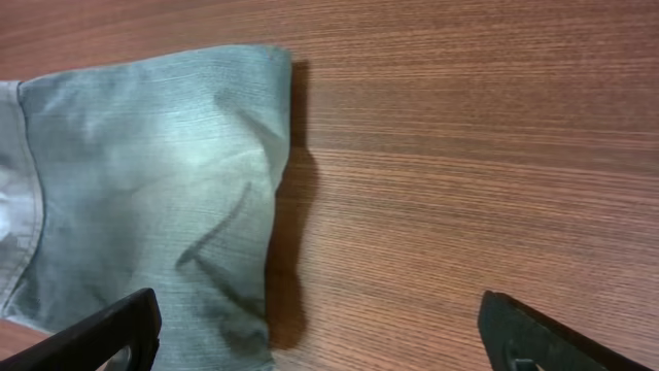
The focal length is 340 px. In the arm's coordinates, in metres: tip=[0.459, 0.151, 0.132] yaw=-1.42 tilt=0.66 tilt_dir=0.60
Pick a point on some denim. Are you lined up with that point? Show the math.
Denim: at (157, 133)
Going straight down, the gripper lands at: (394, 267)
Offset right in the image ~ -0.188 m
Offset up in the image ~ 0.103 m
Image right, in the arm's axes = (cos(yaw), sin(yaw)) = (cos(-1.42), sin(-1.42)) = (0.150, -0.989)
Image up, in the arm's axes = (-sin(yaw), cos(yaw)) = (0.989, 0.150)
Move = offset right * image right + offset up * image up = -0.188 * (0.150, -0.989) + 0.103 * (0.989, 0.150) = (0.074, 0.201) m
Target = tip + move = (0.459, 0.151) + (0.074, 0.201) = (0.533, 0.352) m
Distance to move = sqrt(0.074**2 + 0.201**2) = 0.214 m
Lined up (within 0.02 m)? 0.214 >= 0.02, so no
